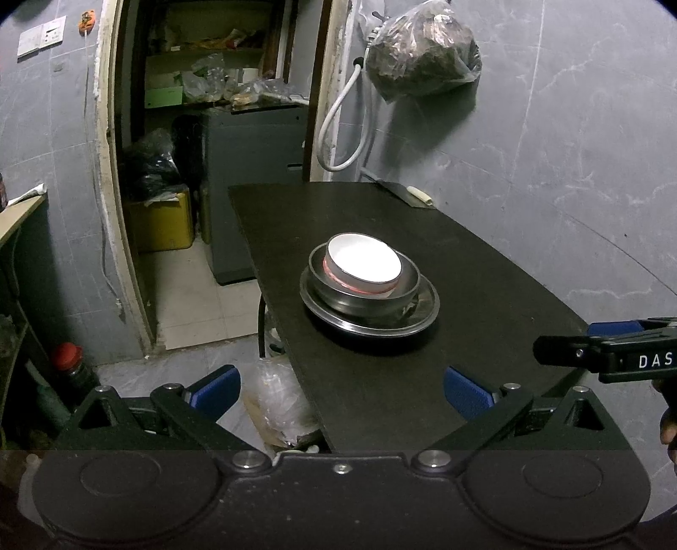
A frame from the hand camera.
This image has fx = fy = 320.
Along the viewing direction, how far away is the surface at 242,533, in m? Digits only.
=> 0.037
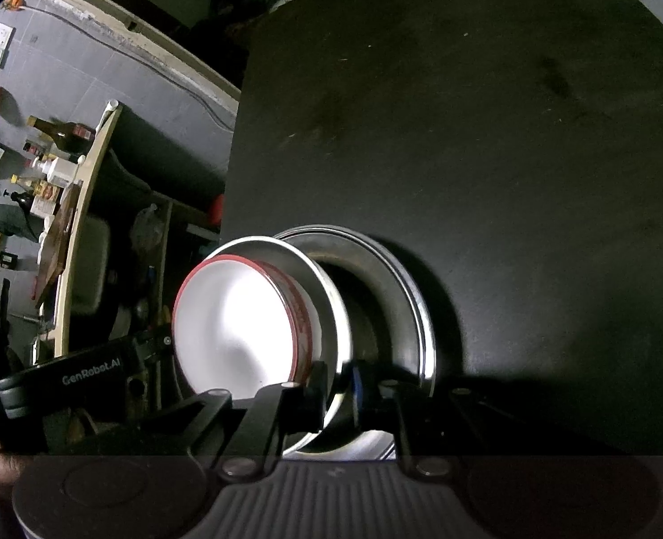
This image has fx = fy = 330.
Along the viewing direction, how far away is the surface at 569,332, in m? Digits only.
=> 0.144
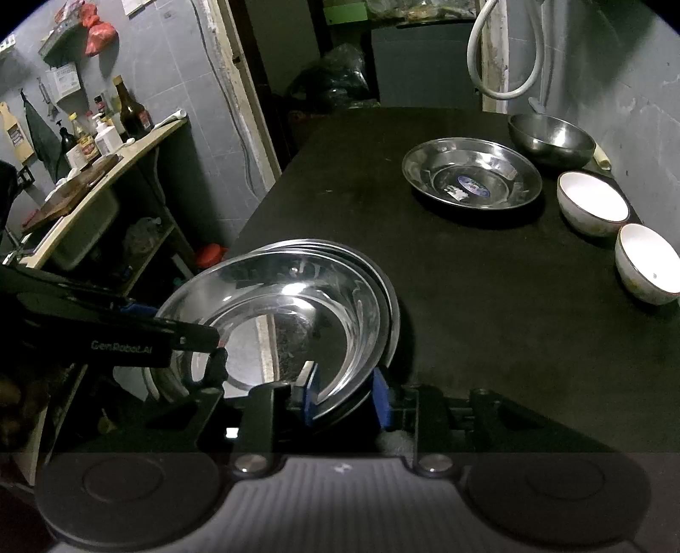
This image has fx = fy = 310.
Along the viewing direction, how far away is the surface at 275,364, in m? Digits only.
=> 0.202
